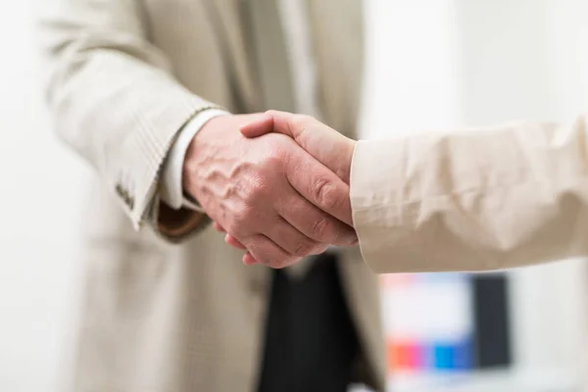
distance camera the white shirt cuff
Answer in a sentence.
The white shirt cuff sits 73.1cm from the camera.
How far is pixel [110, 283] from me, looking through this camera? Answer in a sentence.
From where the picture was taken, pixel [110, 283] is about 87.3cm away.
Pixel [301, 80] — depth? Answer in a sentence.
Looking through the camera, pixel [301, 80] is about 95.9cm away.
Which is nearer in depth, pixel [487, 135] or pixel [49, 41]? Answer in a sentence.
Measured from the camera, the closer of pixel [487, 135] and pixel [49, 41] is pixel [487, 135].
